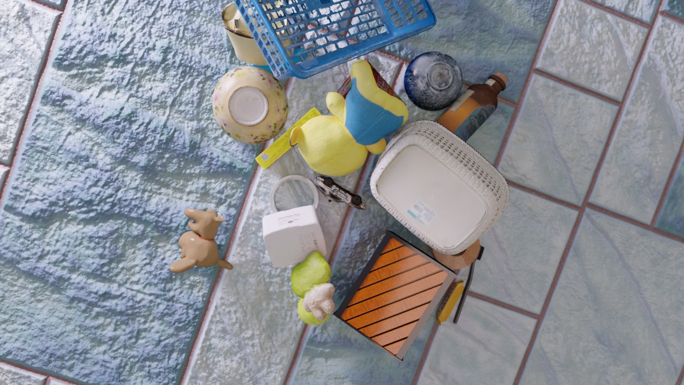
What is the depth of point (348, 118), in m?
0.82
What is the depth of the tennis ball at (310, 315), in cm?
93.8
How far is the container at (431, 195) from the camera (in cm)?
87.7
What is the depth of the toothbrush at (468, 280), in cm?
98.4
